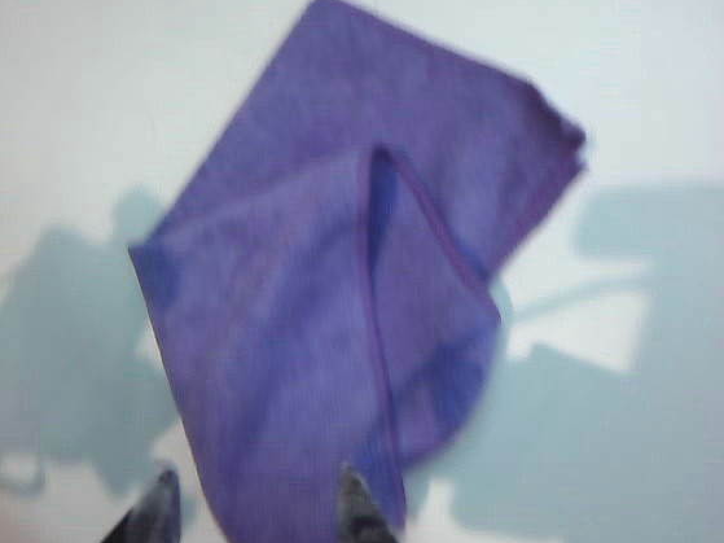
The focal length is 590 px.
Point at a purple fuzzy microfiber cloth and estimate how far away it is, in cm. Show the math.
Position in the image: (316, 271)
Edge pixels: (218, 518), (428, 43)
Size in the image = sqrt((428 - 218)^2 + (518 - 43)^2) = 519 px
Physical size: about 21.5 cm
Distance from the camera = focal length * physical size / size in the image = 590 * 21.5 / 519 = 24.4 cm
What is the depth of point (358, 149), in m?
0.262
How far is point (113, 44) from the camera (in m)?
0.348
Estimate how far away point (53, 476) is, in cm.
30.9
